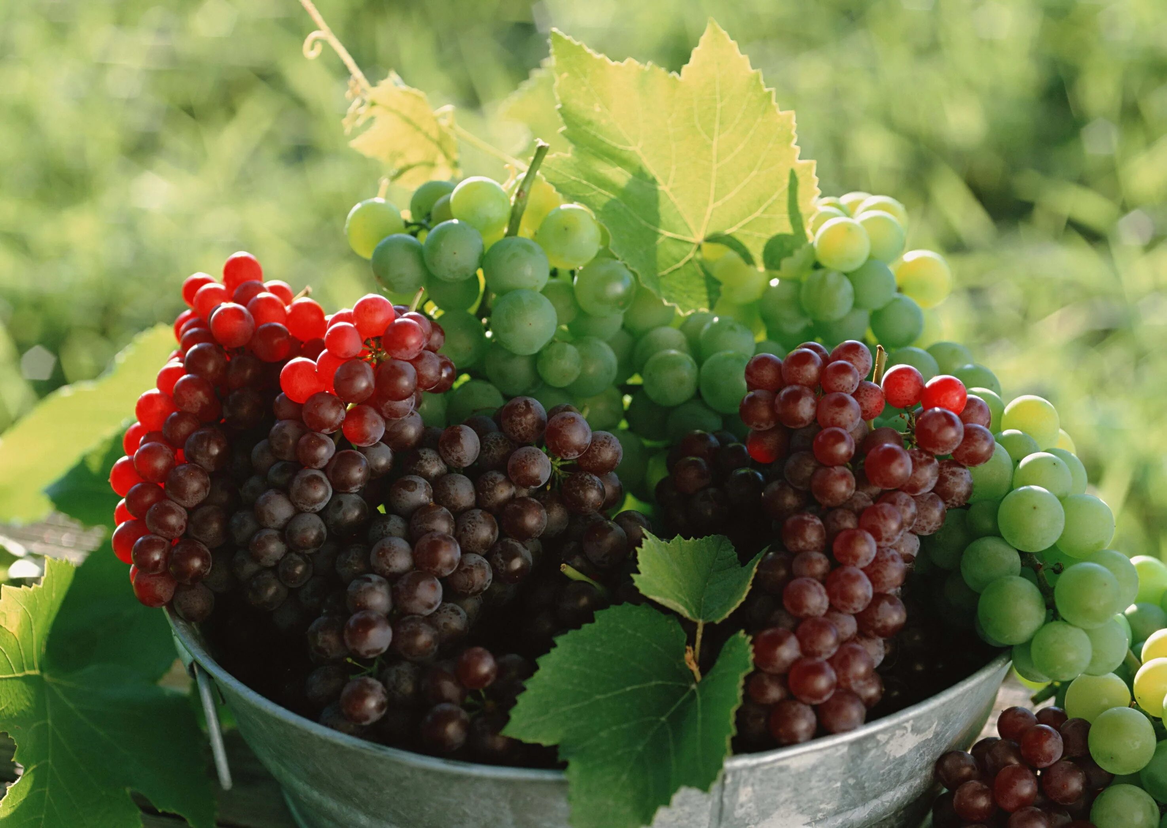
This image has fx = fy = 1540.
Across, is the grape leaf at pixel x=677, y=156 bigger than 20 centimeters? No.
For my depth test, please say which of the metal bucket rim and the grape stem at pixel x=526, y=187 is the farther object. grape stem
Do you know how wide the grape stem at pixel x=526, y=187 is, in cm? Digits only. 0.4
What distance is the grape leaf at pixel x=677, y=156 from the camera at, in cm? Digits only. 57.2
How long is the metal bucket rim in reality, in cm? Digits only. 24.1
